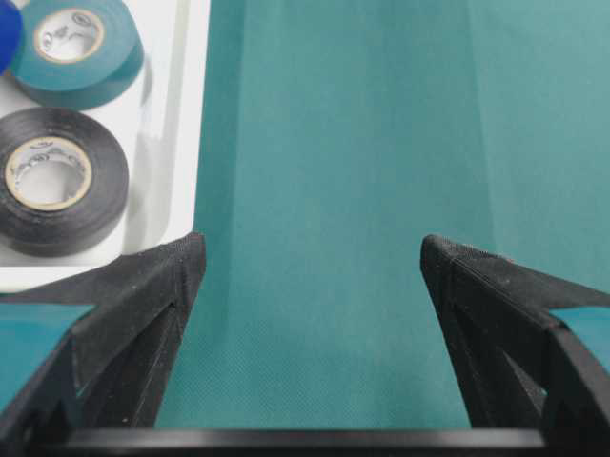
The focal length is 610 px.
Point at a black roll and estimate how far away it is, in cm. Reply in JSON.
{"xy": [48, 230], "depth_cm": 27.1}
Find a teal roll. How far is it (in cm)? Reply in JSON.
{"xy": [79, 57], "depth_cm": 31.7}
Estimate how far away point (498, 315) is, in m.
0.110
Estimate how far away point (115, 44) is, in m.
0.320
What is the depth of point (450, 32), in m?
0.351
